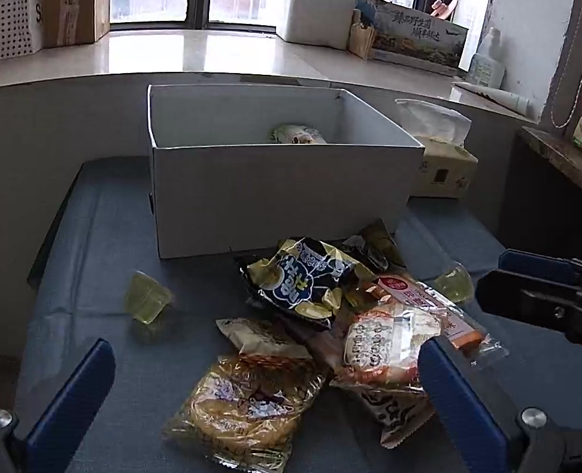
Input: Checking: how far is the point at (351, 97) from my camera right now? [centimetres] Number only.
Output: 51.4
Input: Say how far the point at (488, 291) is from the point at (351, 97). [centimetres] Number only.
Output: 43.8
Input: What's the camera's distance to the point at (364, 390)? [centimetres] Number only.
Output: 23.4
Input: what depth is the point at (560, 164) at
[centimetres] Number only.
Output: 58.5
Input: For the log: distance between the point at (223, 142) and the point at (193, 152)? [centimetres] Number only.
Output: 22.7
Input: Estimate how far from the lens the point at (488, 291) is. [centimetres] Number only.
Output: 14.0
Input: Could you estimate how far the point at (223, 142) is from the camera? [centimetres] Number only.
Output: 51.2
